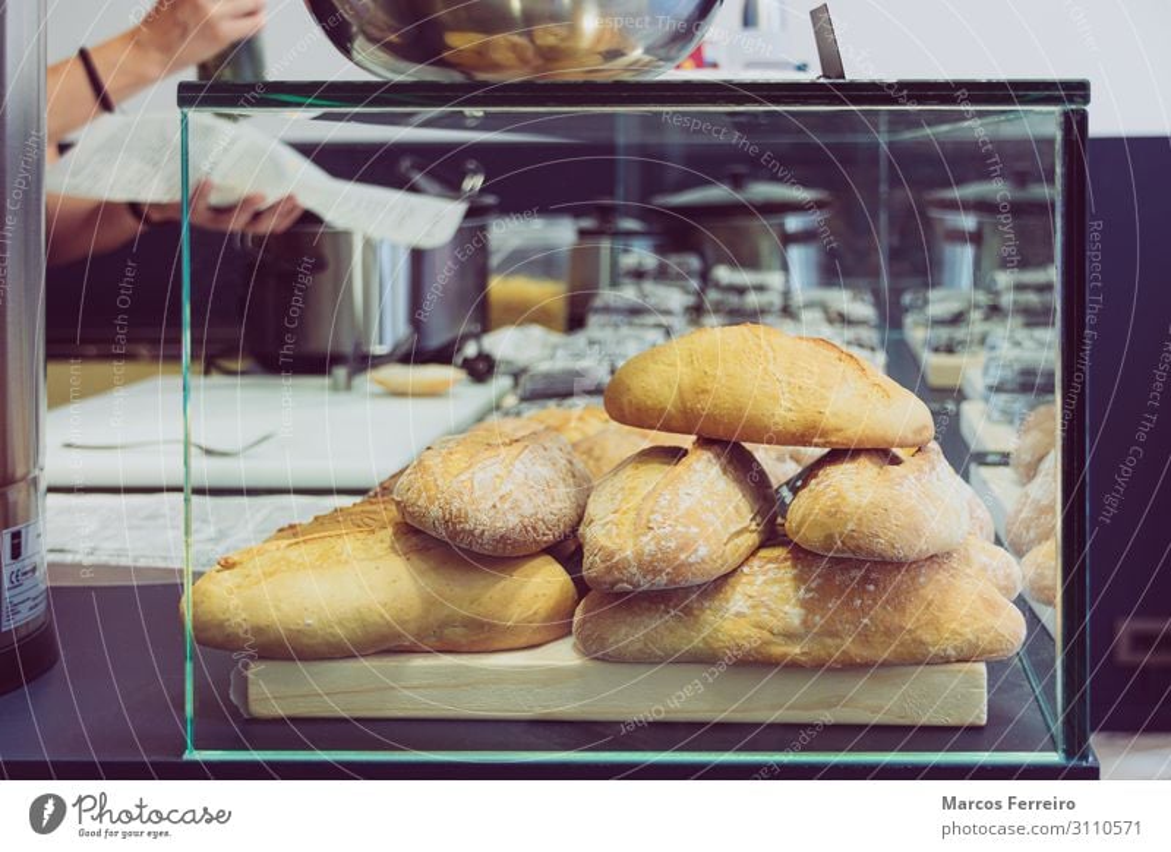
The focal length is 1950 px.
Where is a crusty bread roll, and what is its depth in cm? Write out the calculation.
Position in the image: (811, 617)
Edge pixels: (574, 625), (1018, 612)
Size in pixels = √((1018 − 574)² + (625 − 612)²) = 444 px
Physical size ≈ 25.4 cm
Distance = focal length × physical size ÷ size in pixels = 1950 × 25.4 ÷ 444 = 111.6 cm
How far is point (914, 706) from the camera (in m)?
1.12
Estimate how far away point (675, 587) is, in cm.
110.7
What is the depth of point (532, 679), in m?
1.13
